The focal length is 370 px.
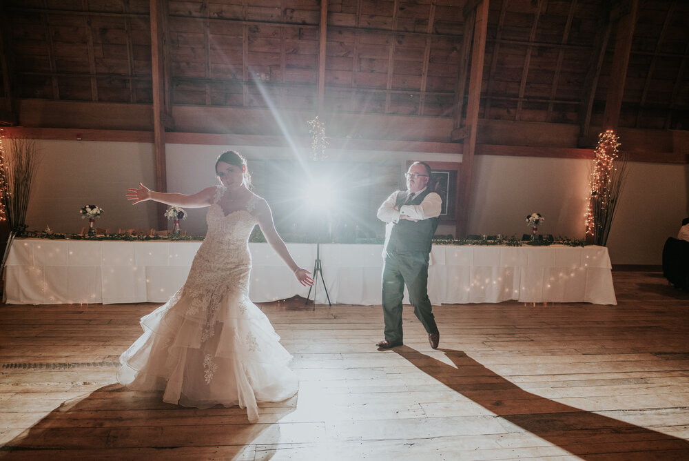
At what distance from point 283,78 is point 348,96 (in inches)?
51.1

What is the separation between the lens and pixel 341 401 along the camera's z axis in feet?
8.30

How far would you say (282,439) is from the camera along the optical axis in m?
2.10

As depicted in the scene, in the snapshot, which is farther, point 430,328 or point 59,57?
point 59,57

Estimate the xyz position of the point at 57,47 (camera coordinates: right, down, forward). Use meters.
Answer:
(-5.04, -3.21, 6.46)

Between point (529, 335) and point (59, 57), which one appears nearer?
point (529, 335)

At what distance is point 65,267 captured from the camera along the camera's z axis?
175 inches

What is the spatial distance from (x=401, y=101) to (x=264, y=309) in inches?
198

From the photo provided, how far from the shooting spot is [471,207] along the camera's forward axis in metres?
7.41

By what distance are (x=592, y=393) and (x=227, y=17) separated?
7.33 m

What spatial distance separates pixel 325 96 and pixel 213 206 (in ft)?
17.4

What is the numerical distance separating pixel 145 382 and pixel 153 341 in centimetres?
26

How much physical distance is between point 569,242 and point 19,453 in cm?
615

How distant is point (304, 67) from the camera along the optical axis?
22.8 feet

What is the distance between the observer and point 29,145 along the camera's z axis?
6438 millimetres

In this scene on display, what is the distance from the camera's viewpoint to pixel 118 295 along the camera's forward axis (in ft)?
14.8

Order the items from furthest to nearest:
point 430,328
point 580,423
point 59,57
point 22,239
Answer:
1. point 59,57
2. point 22,239
3. point 430,328
4. point 580,423

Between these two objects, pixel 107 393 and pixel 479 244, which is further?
pixel 479 244

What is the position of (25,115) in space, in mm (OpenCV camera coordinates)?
(-5777, -2075, 6664)

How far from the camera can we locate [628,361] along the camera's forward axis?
336 centimetres

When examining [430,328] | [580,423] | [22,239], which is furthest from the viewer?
[22,239]

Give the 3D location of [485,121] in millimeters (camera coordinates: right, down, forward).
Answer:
(2908, -2239, 7602)

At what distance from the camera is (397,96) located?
7.34 meters
